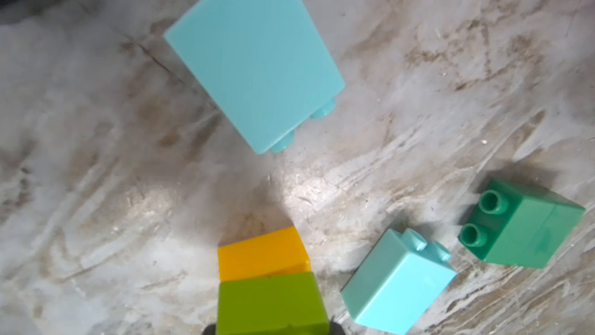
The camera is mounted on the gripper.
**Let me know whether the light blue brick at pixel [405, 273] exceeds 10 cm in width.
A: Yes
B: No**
B

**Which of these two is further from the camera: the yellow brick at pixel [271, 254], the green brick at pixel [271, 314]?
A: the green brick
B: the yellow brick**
B

